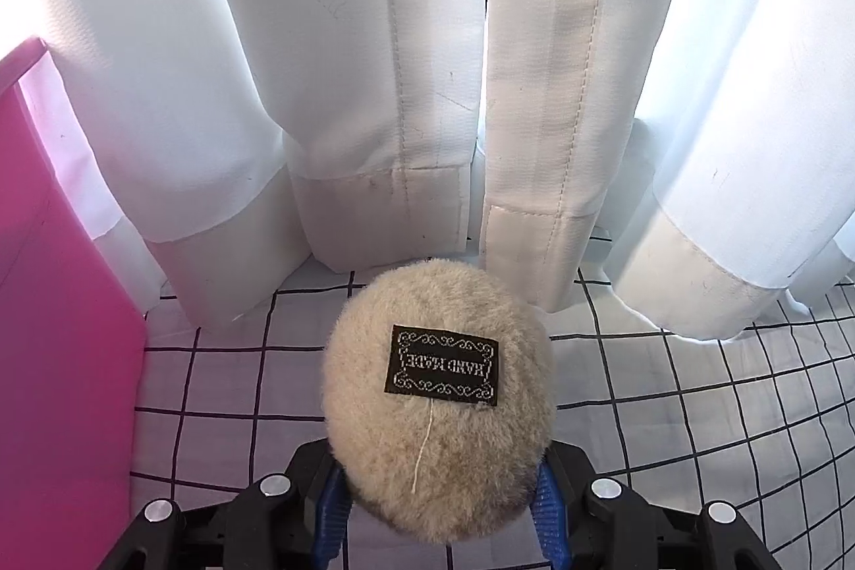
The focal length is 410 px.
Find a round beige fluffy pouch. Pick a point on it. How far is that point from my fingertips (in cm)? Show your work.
Where the fingertips would meet: pixel (438, 412), depth: about 13.1 cm
Round beige fluffy pouch: pixel (437, 402), depth: about 8.3 cm
Ahead = object depth - fingertip depth = 8.3 - 13.1 = -4.8 cm
Right of the fingertips: about 0.0 cm
Down from the fingertips: about -1.5 cm
Straight-line distance = sqrt(ahead^2 + right^2 + down^2) = sqrt((-4.8)^2 + 0.0^2 + (-1.5)^2) = 5.0 cm
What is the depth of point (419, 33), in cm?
13.2
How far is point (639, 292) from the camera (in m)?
0.22
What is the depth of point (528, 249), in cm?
19.9
